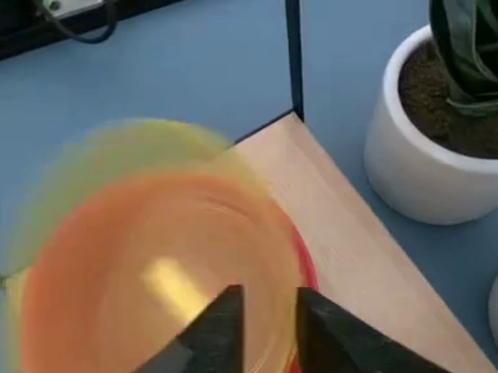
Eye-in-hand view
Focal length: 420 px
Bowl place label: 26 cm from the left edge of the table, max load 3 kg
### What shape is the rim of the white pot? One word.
Round

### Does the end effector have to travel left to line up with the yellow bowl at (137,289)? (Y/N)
Y

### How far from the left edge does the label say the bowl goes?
The label says the bowl goes 26 cm from the left edge.

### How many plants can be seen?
One plant can be seen.

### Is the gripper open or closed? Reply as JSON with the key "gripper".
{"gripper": "open"}

